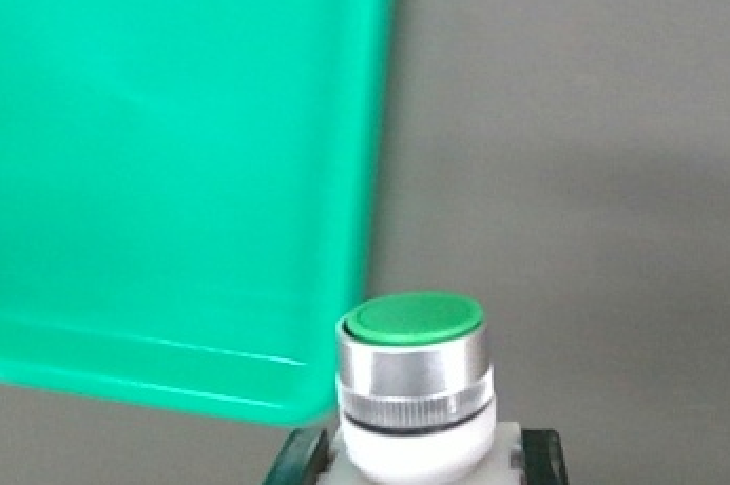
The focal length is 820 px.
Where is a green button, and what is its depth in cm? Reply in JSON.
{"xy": [408, 319], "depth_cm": 15.1}
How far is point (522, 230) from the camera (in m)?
0.436
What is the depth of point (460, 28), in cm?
40.5
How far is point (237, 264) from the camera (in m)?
0.448
